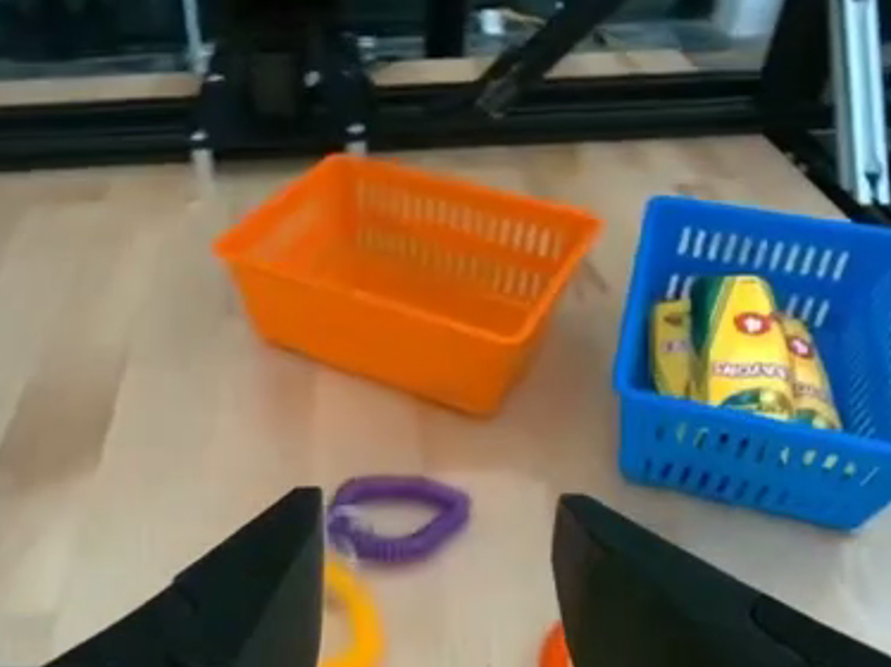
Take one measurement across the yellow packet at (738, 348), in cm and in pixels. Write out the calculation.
Actual size ~ 3.8 cm
Edge pixels: (693, 352), (783, 346)
Apparent size = sqrt((783 - 693)**2 + (352 - 346)**2) = 90 px
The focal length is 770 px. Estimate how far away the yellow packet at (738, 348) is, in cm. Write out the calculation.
Depth = focal length * actual size / apparent size = 770 * 3.8 / 90 = 32.5 cm
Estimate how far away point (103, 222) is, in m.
0.53
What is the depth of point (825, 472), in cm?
28.9
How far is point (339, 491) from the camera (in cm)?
33.0
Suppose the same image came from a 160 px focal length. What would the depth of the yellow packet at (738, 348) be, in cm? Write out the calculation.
Depth = focal length * actual size / apparent size = 160 * 3.8 / 90 = 6.8 cm
